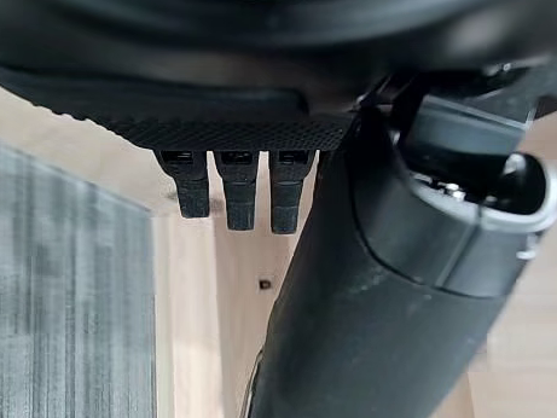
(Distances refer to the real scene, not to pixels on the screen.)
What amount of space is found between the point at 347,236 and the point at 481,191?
2.3 cm

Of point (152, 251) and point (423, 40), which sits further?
point (152, 251)

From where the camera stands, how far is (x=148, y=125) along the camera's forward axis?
0.079m

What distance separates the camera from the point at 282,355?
0.267ft

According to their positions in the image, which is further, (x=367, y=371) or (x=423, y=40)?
(x=367, y=371)

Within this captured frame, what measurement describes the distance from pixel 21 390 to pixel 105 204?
289 millimetres

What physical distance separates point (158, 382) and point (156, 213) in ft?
0.970

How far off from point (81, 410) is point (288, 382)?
2.023 ft

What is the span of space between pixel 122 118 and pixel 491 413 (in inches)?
27.40

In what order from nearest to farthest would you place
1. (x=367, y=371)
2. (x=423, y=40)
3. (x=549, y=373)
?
(x=423, y=40), (x=367, y=371), (x=549, y=373)

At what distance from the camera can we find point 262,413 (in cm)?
9.1

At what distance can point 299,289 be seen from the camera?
0.253 feet

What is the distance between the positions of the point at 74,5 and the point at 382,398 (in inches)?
3.25

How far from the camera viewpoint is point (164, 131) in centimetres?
8.2

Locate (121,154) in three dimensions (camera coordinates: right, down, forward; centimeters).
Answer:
(-22.4, -7.9, 52.0)

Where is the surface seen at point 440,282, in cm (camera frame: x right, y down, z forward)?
(2.6, 1.2, 6.0)

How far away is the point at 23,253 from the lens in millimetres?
528

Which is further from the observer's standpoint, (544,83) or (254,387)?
(254,387)

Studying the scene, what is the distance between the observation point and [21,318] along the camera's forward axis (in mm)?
512

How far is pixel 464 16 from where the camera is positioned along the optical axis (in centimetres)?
4.7

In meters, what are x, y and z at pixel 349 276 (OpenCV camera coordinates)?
(0.013, 0.012, 0.065)

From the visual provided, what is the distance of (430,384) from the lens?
0.071 metres

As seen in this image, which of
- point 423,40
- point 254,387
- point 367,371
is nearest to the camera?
point 423,40
